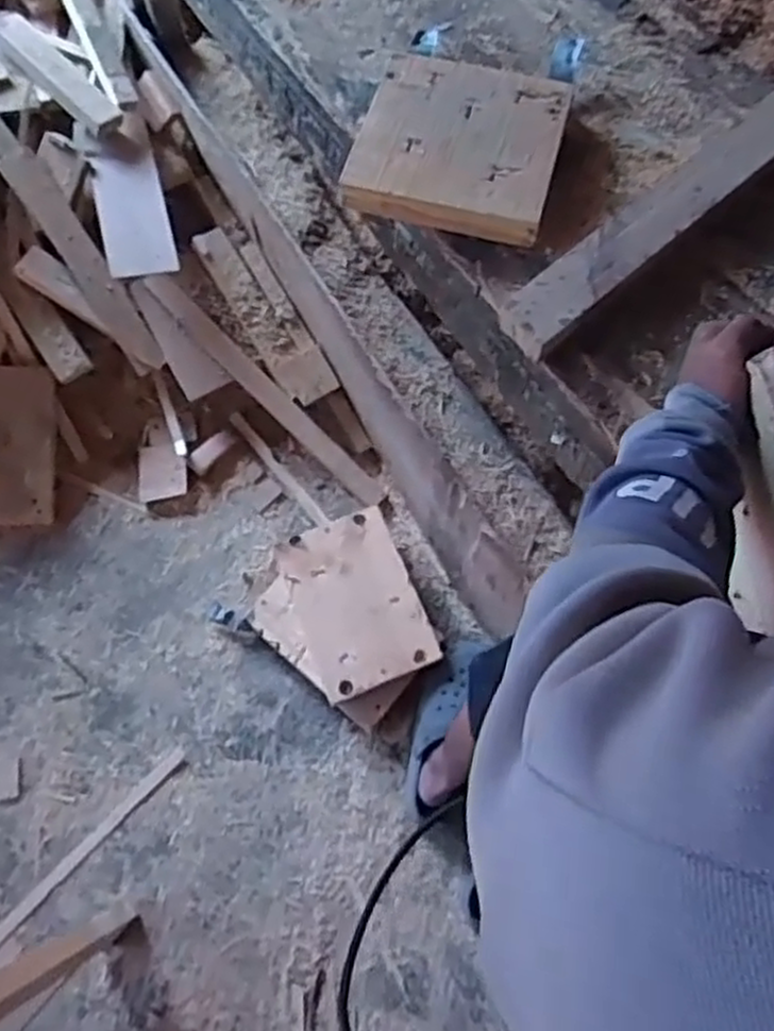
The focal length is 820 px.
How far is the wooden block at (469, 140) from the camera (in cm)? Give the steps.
Edges: (356, 134), (552, 178)
Actual size: about 21.3 cm
Size in the image = sqrt((552 - 356)^2 + (178 - 134)^2) = 201 px
Distance from the camera = focal length * actual size / size in the image = 820 * 21.3 / 201 = 86.9 cm
